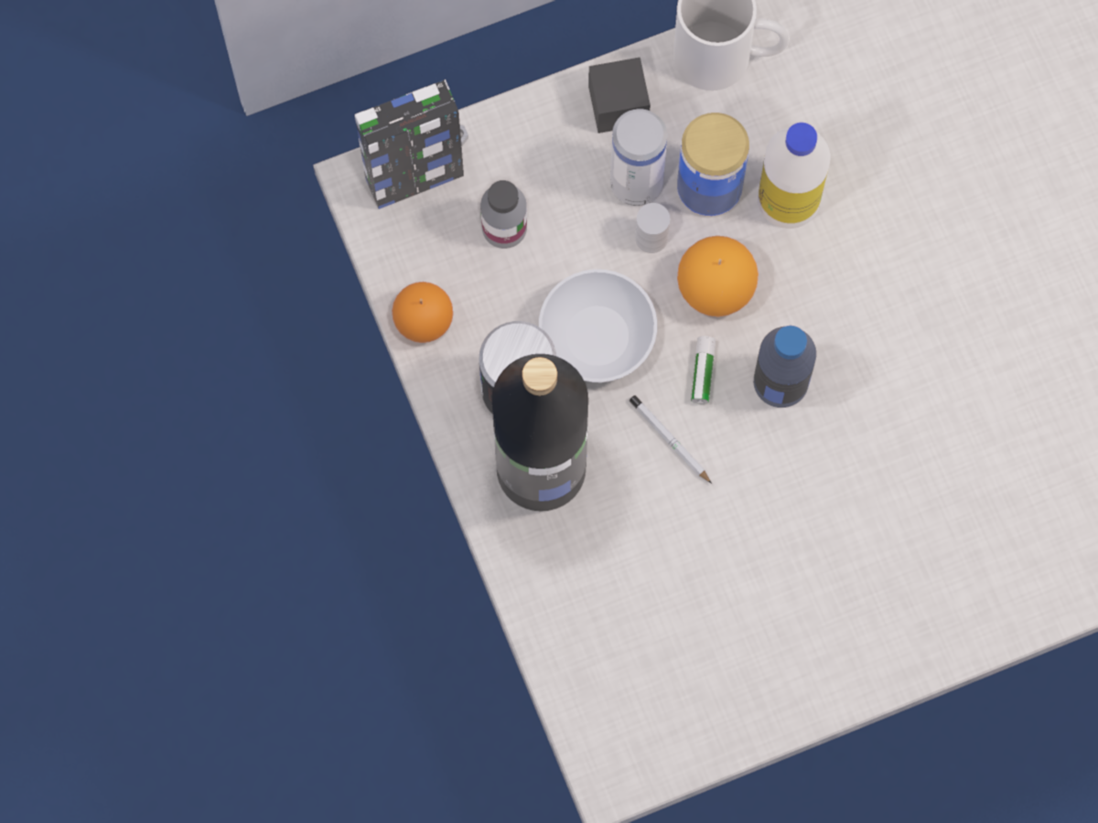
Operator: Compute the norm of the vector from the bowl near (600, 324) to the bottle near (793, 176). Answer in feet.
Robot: 0.8 feet
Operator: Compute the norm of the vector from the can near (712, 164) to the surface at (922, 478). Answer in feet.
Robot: 1.2 feet
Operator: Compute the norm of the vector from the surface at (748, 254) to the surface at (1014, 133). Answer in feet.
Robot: 1.0 feet
